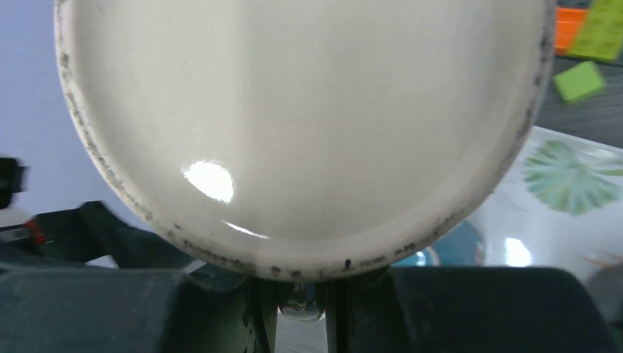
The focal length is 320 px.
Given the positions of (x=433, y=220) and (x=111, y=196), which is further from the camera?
(x=111, y=196)

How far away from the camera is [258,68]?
0.250 feet

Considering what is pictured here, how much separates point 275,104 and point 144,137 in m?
0.033

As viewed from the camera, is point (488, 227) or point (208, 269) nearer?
point (208, 269)

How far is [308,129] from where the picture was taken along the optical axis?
0.075m

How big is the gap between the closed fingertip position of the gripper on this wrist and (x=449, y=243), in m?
0.247

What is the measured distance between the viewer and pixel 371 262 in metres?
0.071

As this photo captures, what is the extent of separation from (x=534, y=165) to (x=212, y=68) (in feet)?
1.058

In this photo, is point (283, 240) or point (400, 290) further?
point (283, 240)

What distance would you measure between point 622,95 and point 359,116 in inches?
12.58

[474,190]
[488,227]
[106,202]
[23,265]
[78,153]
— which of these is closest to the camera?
[474,190]

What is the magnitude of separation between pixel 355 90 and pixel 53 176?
2.345 ft

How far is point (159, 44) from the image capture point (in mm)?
76

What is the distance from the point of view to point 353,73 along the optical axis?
0.075m

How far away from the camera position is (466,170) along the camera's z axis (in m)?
0.072

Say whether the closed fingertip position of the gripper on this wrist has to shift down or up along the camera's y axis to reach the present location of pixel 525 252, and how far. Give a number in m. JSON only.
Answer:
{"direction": "down", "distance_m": 0.050}

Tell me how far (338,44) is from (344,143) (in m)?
0.024

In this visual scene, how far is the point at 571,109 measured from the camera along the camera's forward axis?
28.4 centimetres

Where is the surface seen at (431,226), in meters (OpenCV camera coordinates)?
(0.028, 0.010, 0.071)

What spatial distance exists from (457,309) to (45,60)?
78.5 centimetres

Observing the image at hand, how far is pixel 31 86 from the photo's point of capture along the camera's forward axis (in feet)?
1.866

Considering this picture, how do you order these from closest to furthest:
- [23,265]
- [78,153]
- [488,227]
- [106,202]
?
[23,265]
[488,227]
[78,153]
[106,202]

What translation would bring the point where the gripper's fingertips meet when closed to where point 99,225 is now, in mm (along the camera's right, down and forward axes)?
(-180, 22, 128)

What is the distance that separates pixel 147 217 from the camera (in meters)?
0.074

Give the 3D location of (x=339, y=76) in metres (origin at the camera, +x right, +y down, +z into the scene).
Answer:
(0.007, -0.025, 0.076)

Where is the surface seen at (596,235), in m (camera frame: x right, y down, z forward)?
(0.246, 0.047, 0.267)

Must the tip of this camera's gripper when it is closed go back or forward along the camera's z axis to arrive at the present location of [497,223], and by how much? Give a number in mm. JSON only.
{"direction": "forward", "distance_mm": 163}
